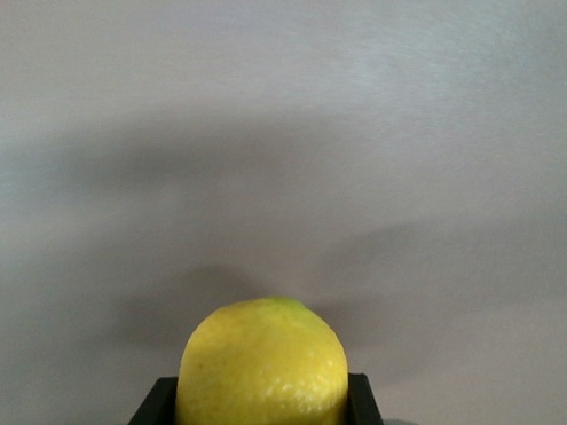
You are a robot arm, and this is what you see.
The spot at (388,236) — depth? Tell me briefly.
The camera is 21.1 centimetres from the spot at (388,236).

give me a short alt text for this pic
a gripper over a plain greyish surface

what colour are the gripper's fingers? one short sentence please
the gripper's fingers are black.

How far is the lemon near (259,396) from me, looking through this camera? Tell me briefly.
About 12.1 centimetres from the camera.

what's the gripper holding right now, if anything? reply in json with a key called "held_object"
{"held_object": "lemon"}

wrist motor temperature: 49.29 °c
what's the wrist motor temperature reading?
49.29 °c

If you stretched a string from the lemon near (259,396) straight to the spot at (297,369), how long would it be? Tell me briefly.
Close to 1.3 centimetres.

